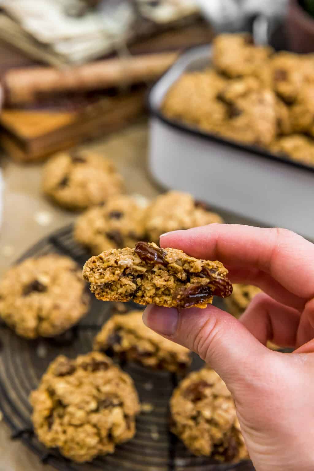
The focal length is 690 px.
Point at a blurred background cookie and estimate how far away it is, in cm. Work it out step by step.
Pixel: (84, 406)
Endpoints: (36, 434), (131, 380)
Size in pixels = √((131 − 36)² + (434 − 380)²) = 109 px
Physical size ≈ 6.3 cm
Distance = focal length × physical size ÷ size in pixels = 690 × 6.3 ÷ 109 = 39.9 cm
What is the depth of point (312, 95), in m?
0.544
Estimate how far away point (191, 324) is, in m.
0.311
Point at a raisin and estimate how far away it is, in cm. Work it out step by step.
Pixel: (193, 295)
Endpoints: (177, 301), (211, 289)
Size in pixels = √((211 − 177)² + (301 − 289)²) = 36 px
Physical size ≈ 1.6 cm
Distance = focal length × physical size ÷ size in pixels = 690 × 1.6 ÷ 36 = 30.7 cm
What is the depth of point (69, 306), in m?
0.461
